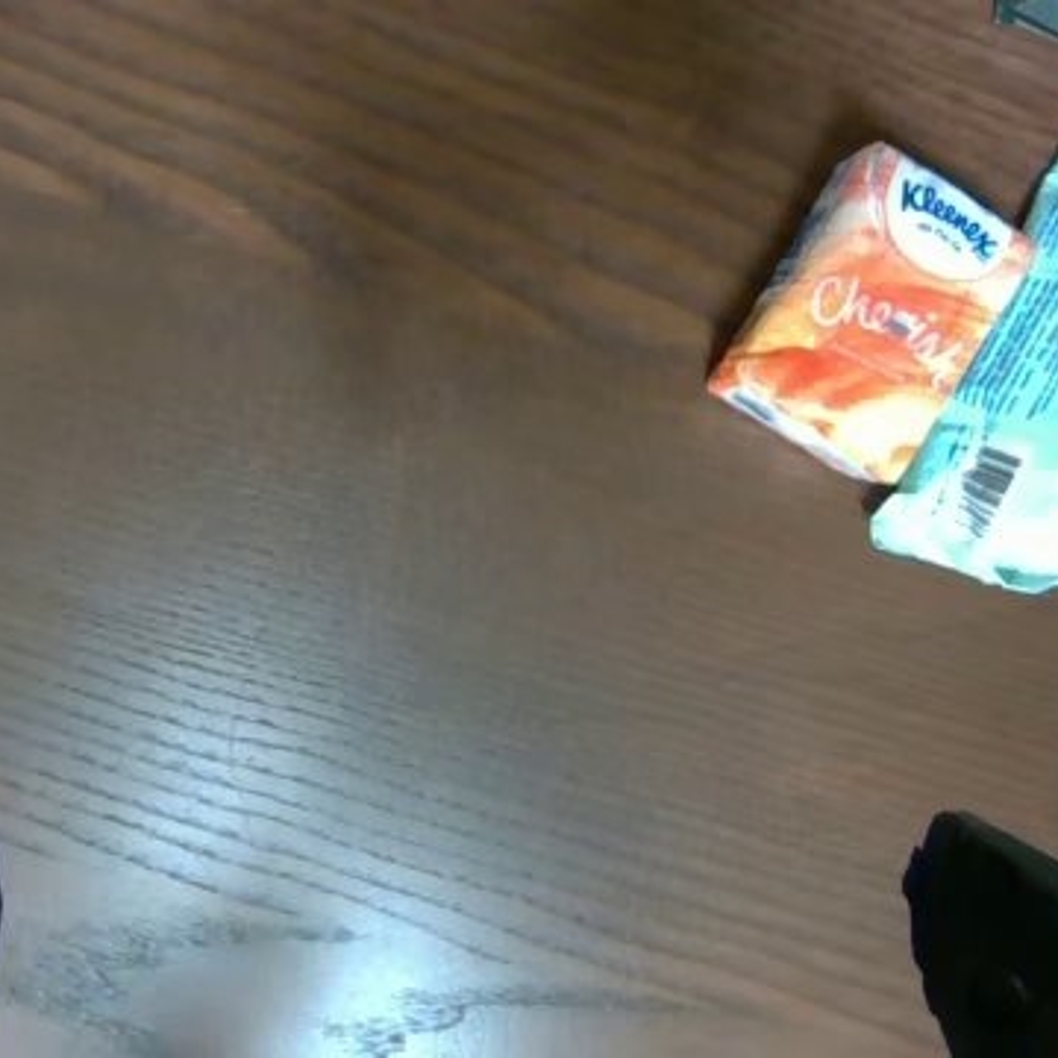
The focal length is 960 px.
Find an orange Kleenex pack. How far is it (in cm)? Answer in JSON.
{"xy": [897, 280], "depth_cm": 24.0}
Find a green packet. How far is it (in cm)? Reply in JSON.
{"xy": [1041, 501], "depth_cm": 24.8}
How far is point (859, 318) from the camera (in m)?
0.242
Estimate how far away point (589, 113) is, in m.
0.261
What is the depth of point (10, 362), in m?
0.256
